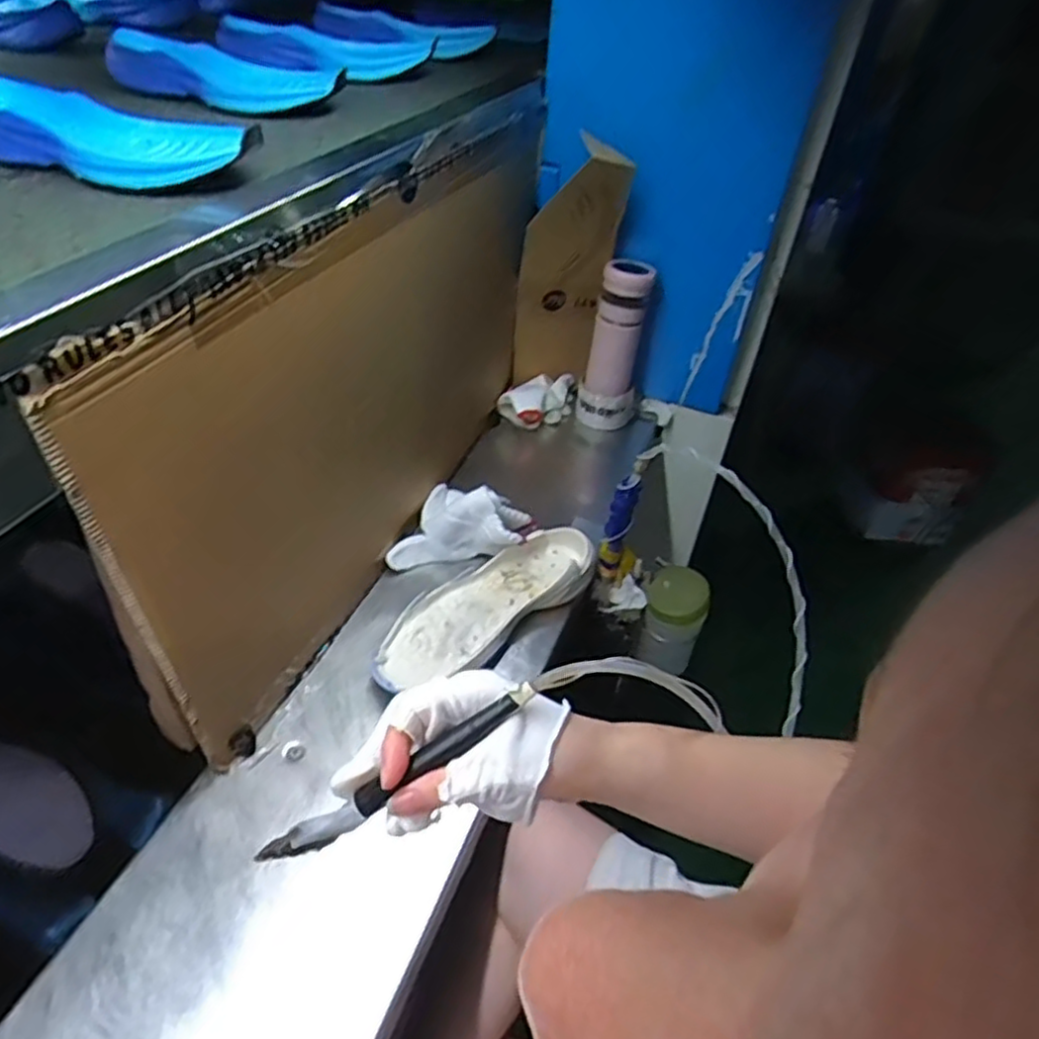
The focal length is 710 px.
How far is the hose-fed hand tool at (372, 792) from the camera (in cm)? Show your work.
Edge pixels: (264, 861), (537, 689)
Actual span across the line of sight ≈ 17.0 cm
Span in the image = √((537 − 264)² + (861 − 689)²) = 323 px
Distance = focal length × actual span ÷ span in the image = 710 × 17.0 ÷ 323 = 37.4 cm
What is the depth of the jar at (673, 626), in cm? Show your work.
Edge pixels: (691, 568), (651, 664)
Actual span across the line of sight ≈ 13.0 cm
Span in the image = √((691 − 651)² + (664 − 568)²) = 104 px
Distance = focal length × actual span ÷ span in the image = 710 × 13.0 ÷ 104 = 88.8 cm
